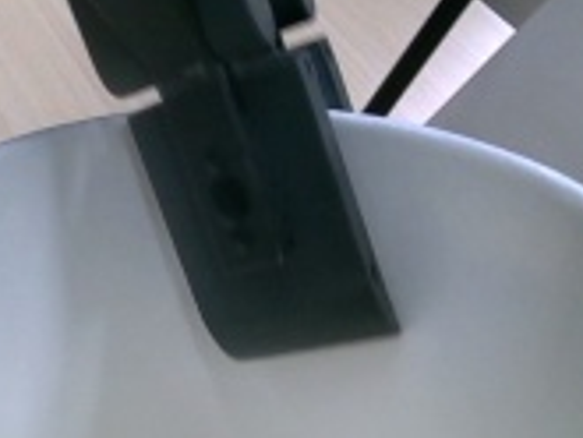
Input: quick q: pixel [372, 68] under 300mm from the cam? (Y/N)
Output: N.
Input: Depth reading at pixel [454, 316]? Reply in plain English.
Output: It's 91mm away.
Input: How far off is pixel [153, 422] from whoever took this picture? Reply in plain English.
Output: I'd estimate 96mm.
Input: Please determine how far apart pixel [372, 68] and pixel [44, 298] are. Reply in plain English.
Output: 357mm
